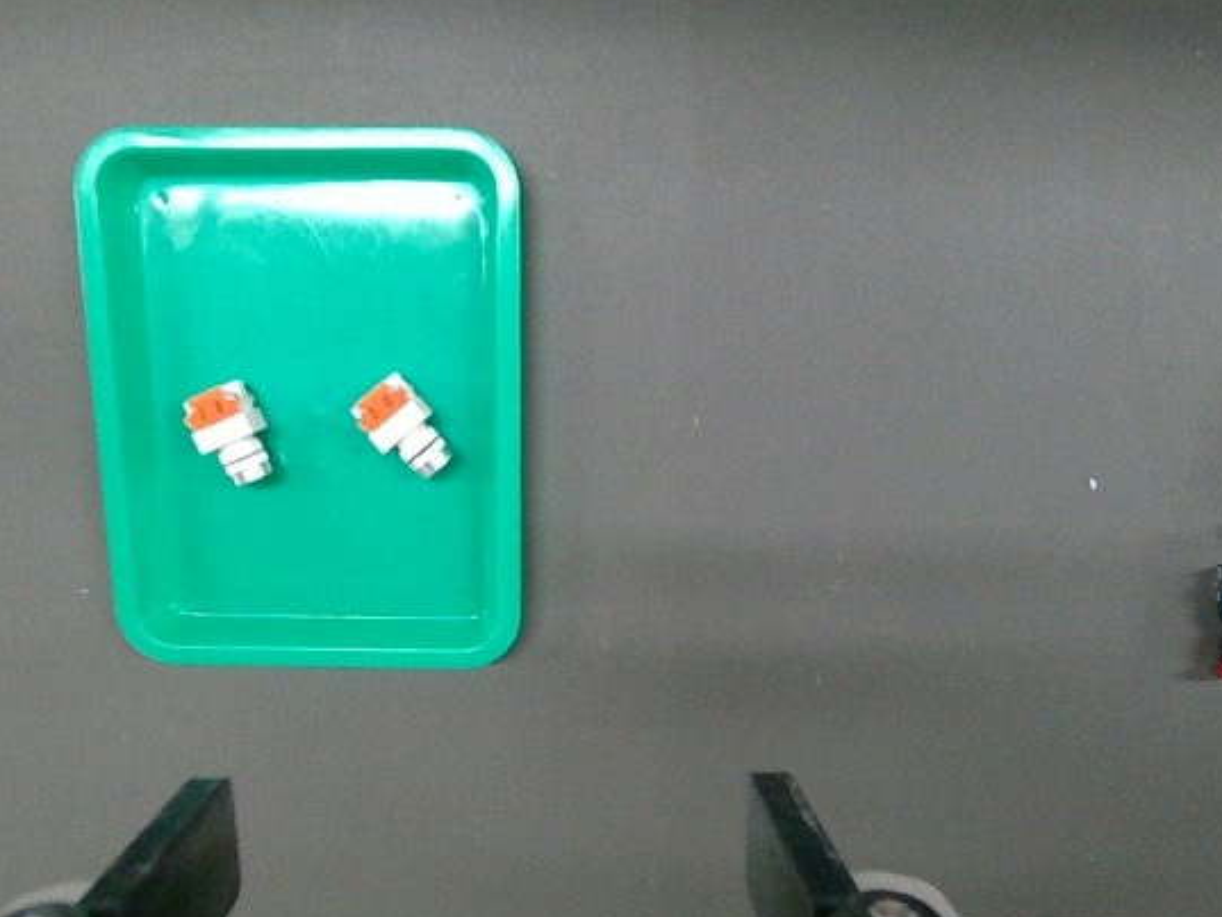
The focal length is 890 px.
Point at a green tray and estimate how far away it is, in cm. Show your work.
Position in the image: (299, 262)
Endpoints: (298, 130), (298, 665)
Apparent size = 665 - 130 = 535 px
True size ~ 33.1 cm
Distance = focal length * true size / apparent size = 890 * 33.1 / 535 = 55.1 cm
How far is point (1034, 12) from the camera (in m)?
0.513
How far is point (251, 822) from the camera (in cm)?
63.1
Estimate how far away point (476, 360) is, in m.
0.560
